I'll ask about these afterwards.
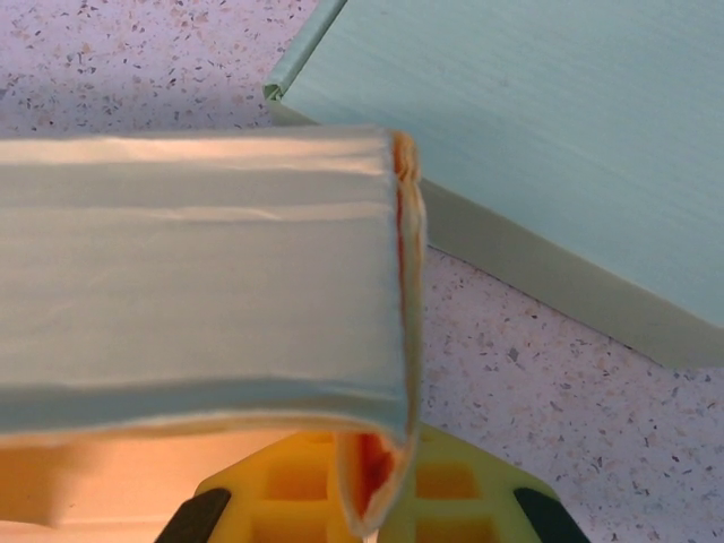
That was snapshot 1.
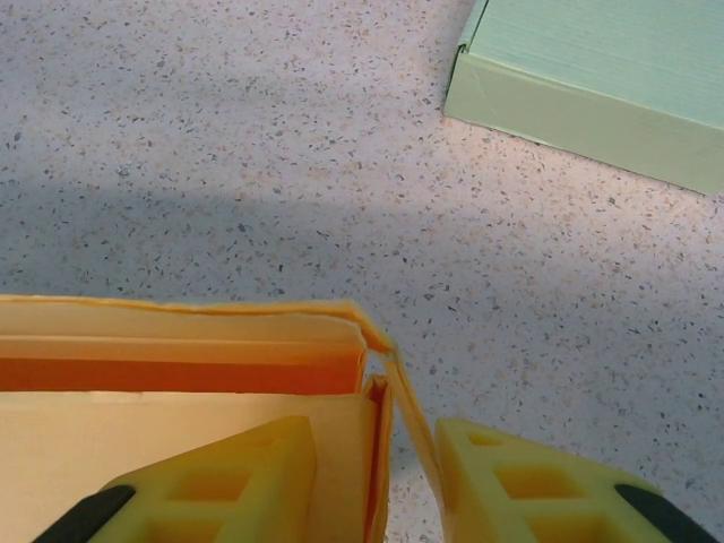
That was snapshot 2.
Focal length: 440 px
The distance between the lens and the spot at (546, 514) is 0.057 m.
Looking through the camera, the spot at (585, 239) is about 0.220 m away.
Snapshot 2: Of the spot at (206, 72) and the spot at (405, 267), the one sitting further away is the spot at (206, 72).
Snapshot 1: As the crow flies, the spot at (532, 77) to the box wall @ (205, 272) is 0.100 m.
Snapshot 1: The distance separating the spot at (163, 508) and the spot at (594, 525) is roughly 0.133 m.
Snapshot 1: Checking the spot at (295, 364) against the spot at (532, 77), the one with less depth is the spot at (295, 364).
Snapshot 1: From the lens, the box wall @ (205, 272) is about 0.074 m away.
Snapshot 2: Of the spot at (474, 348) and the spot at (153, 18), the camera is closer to the spot at (474, 348).
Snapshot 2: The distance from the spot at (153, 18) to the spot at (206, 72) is 0.055 m.
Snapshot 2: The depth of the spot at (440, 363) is 0.199 m.
